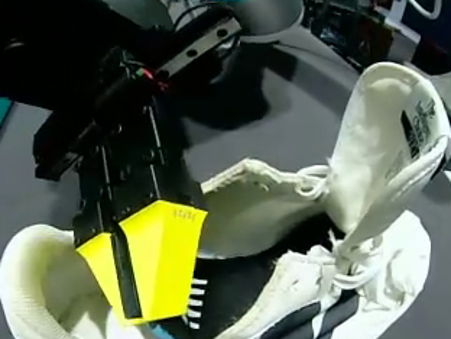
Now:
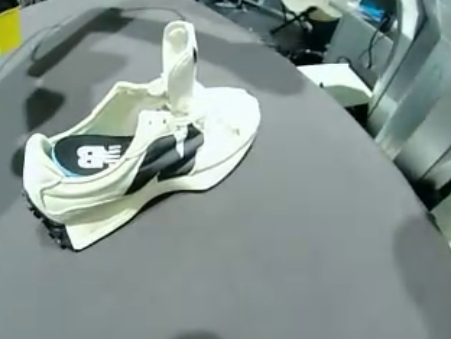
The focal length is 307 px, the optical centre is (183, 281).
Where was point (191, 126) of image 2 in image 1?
[351, 289]
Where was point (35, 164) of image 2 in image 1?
[14, 298]
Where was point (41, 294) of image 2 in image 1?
out of view
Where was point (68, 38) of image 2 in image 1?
hidden
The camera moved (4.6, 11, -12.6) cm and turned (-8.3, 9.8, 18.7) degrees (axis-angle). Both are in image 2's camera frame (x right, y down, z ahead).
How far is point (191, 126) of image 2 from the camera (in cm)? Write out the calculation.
Match in image 1: (351, 289)
Lens distortion: too large to triangulate
Depth ≈ 27.2 cm
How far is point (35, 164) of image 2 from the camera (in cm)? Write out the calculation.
Match in image 1: (14, 298)
Lens distortion: too large to triangulate
Depth ≈ 21.6 cm
